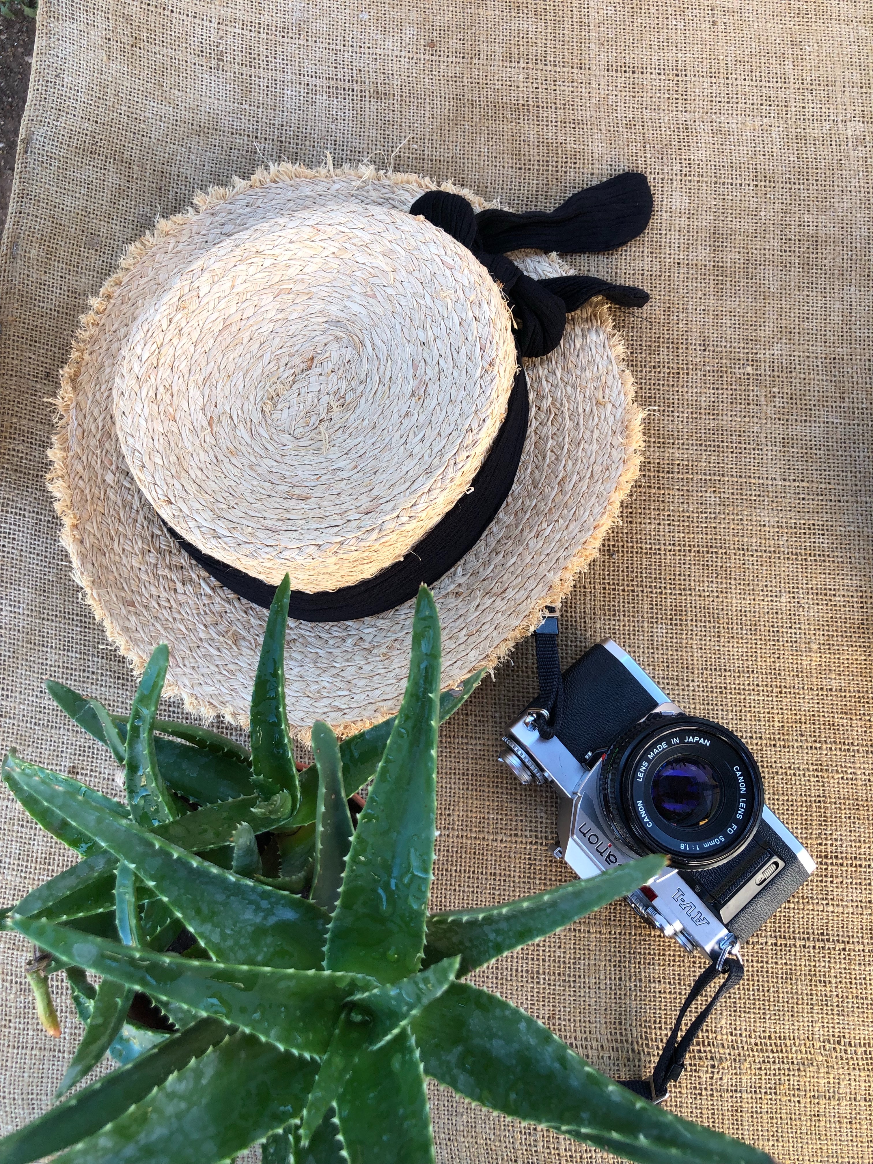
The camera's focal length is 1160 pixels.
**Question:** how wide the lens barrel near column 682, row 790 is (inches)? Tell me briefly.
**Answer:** About 2.4 in across.

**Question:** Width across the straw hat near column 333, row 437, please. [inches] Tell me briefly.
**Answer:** Probably around 9.6 in.

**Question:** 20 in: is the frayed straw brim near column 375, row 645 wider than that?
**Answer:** no

